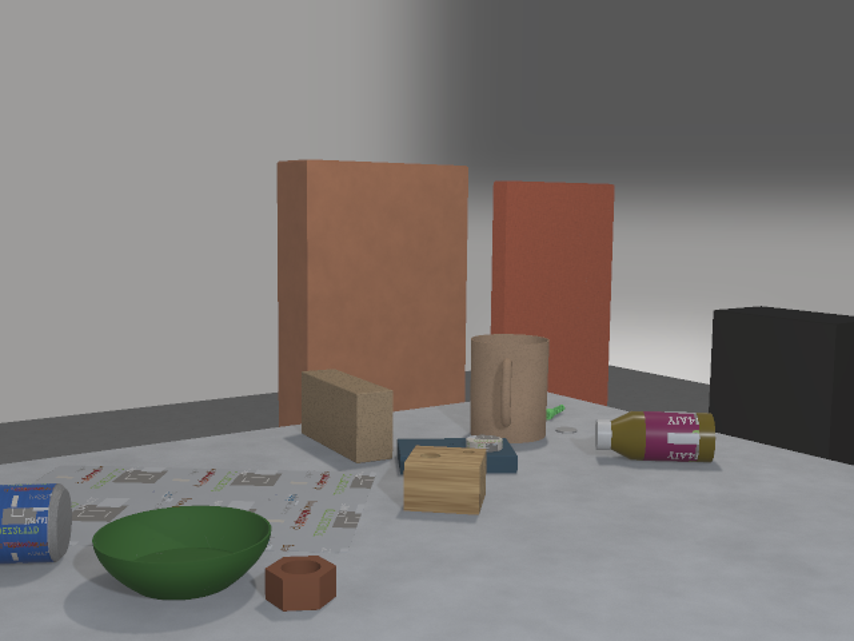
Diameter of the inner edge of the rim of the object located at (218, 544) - 11.0 cm
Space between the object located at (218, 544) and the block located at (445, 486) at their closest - 15.0 cm
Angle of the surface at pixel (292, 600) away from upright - 0°
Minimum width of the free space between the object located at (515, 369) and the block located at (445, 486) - 15.7 cm
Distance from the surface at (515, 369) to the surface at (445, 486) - 25.3 cm
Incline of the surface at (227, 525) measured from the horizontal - 61°
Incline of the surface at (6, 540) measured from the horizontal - 84°
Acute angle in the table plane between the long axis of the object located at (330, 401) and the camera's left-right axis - 61°
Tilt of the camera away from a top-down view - 83°
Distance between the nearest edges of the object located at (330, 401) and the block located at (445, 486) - 10.3 cm
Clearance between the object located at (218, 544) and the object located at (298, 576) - 1.1 cm
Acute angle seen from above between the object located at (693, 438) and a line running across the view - 5°
